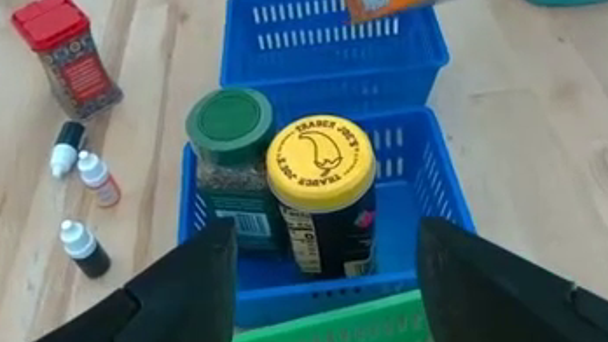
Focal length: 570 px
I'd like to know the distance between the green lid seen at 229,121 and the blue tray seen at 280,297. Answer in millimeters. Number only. 90
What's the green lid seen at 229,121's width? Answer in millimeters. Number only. 43
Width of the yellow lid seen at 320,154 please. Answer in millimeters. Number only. 48
